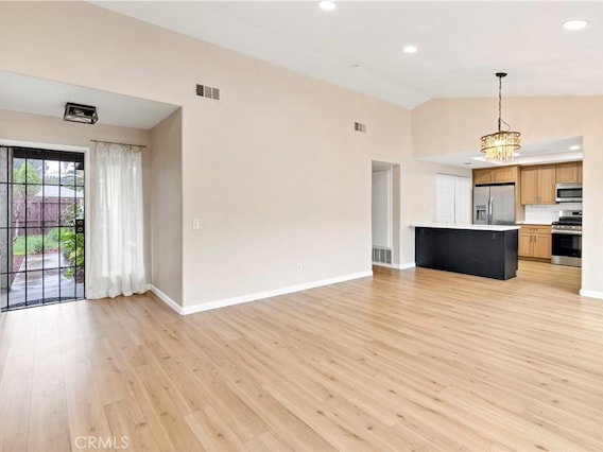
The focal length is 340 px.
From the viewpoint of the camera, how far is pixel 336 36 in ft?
13.5

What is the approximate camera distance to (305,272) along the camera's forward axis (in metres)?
5.64

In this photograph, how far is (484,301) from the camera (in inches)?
190

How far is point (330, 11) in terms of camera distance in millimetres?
3507

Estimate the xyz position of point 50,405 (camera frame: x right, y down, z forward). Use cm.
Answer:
(-173, 124, 234)

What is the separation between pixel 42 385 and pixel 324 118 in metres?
5.00

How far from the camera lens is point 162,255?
16.6 ft

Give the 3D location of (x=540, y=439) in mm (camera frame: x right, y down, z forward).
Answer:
(1397, 1248, 1953)

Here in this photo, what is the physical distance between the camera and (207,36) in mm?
4278

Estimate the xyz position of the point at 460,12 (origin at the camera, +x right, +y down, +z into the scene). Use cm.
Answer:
(148, -199, 312)

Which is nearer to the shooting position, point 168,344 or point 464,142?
point 168,344

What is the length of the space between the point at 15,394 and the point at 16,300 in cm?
298

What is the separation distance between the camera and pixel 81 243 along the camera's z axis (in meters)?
5.27

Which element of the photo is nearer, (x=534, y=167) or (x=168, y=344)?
(x=168, y=344)

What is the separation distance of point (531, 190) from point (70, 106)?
9.57m

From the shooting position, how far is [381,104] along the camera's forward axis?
6.73 metres

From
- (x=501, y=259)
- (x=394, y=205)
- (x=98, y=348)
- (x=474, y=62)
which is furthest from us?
(x=394, y=205)

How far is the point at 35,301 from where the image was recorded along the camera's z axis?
484 cm

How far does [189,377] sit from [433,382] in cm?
194

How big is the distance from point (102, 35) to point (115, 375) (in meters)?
3.44

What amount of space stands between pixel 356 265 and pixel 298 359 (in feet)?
11.7

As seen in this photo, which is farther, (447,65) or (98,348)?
(447,65)

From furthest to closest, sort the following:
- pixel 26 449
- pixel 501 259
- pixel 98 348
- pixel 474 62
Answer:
pixel 501 259
pixel 474 62
pixel 98 348
pixel 26 449
